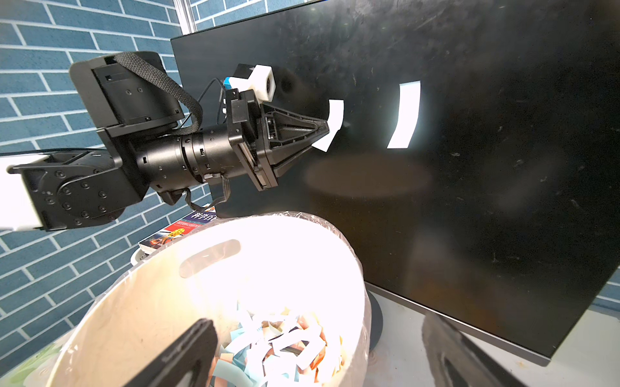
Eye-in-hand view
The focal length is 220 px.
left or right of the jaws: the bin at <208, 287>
left
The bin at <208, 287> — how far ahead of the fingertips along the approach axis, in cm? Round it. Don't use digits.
eighteen centimetres
